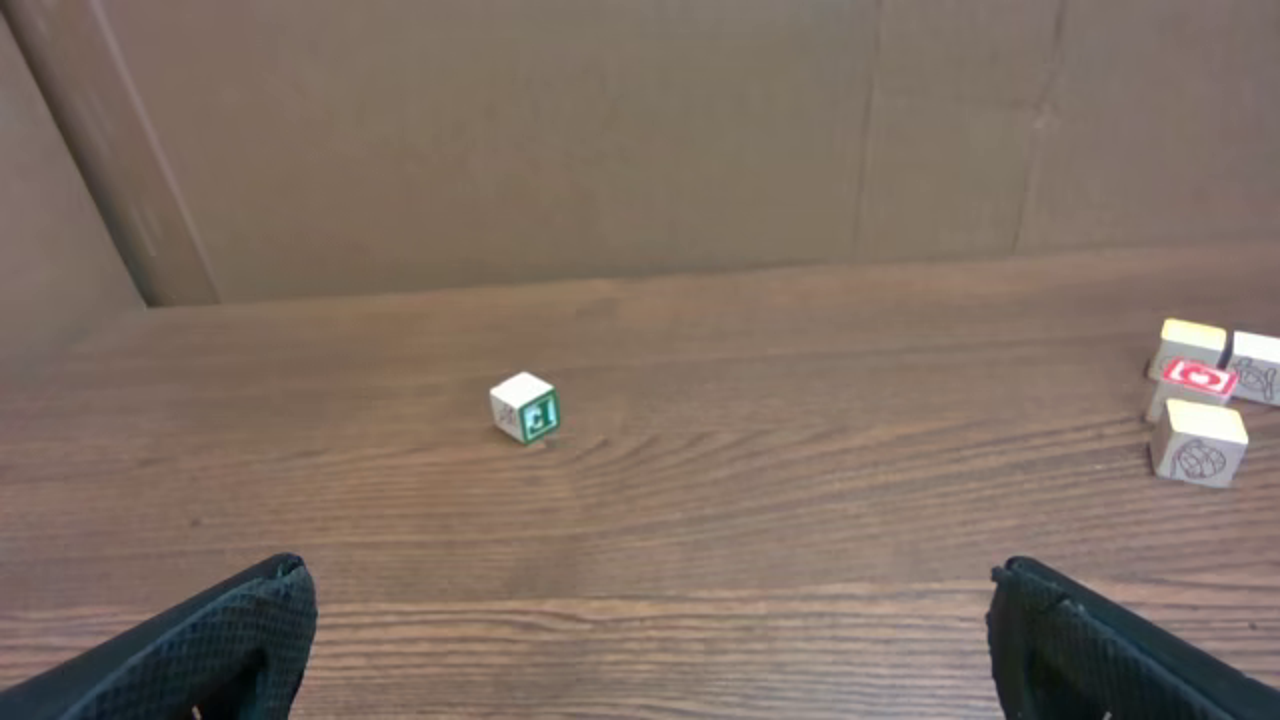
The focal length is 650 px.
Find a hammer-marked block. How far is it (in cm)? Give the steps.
Position in the image: (1203, 439)
Edges: (1191, 480), (1206, 404)
Apparent size = sqrt((1206 - 1191)**2 + (480 - 404)**2) = 77 px
True size ~ 4.0 cm
Depth = focal length * true size / apparent size = 650 * 4.0 / 77 = 33.8 cm
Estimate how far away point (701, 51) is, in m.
0.534
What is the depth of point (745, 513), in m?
0.337
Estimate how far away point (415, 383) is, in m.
0.480
